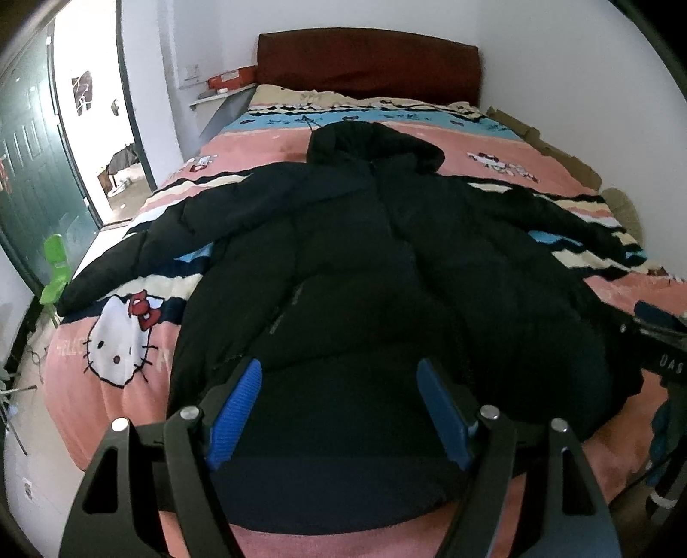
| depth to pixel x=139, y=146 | 38.9 inches |
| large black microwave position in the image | not in the image |
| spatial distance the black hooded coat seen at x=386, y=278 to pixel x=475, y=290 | 3.8 inches |
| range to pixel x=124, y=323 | 10.3 inches |
